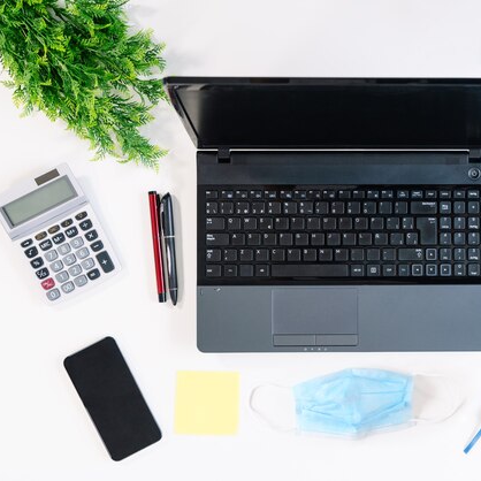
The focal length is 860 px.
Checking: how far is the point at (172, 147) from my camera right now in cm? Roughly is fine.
about 107 centimeters
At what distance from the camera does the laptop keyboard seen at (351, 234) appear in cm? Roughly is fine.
about 104 centimeters
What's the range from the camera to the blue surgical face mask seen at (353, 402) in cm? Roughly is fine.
about 107 centimeters
